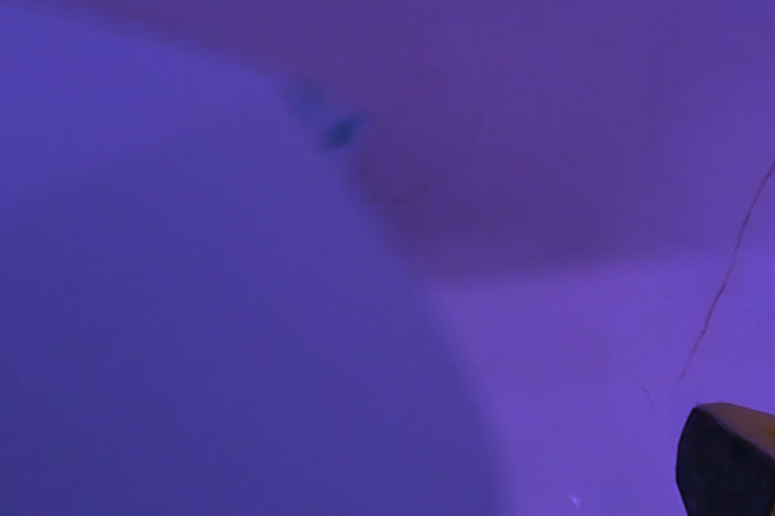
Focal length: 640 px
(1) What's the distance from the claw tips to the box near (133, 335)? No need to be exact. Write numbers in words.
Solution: Eight centimetres.
